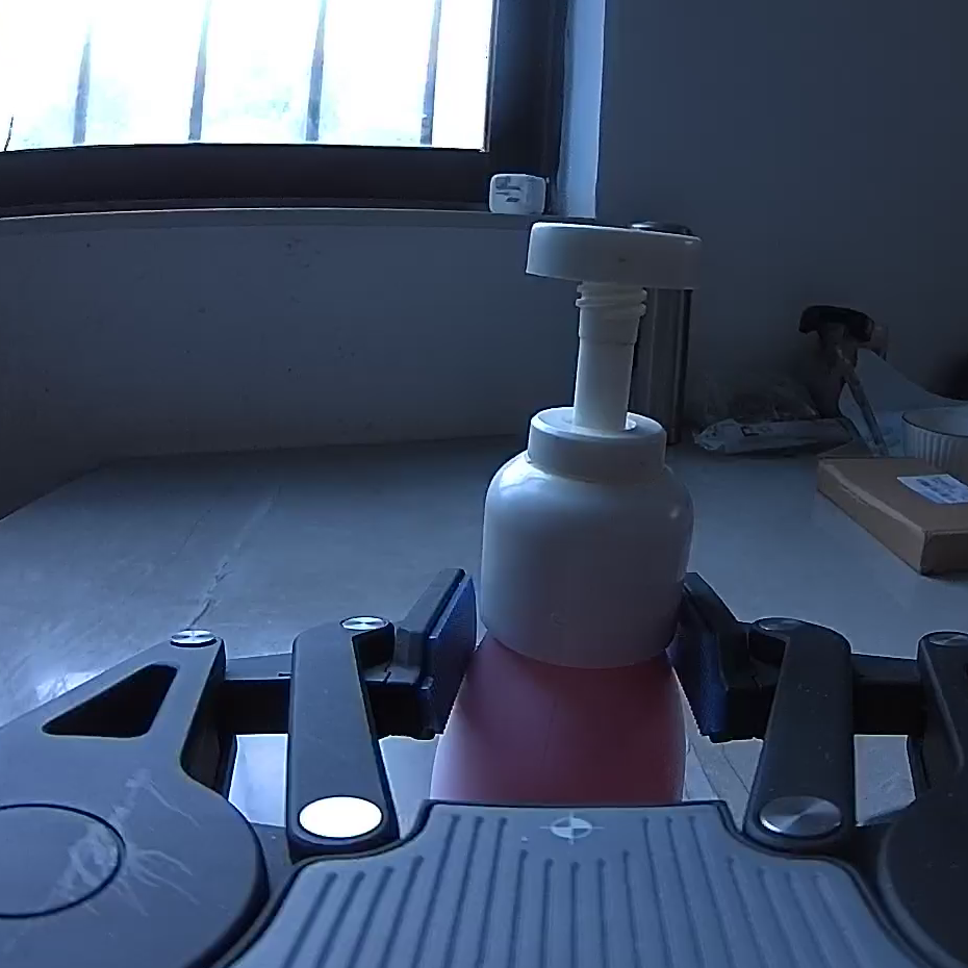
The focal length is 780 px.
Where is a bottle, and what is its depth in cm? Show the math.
Pixel: (569, 701)
Edge pixels: (485, 510), (691, 525)
Apparent size = √((691 - 485)² + (525 - 510)²) = 207 px
Real size ≈ 3.3 cm
Distance = focal length × real size / apparent size = 780 × 3.3 / 207 = 12.4 cm
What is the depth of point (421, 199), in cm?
100.2
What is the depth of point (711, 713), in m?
0.11
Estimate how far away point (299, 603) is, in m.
0.49
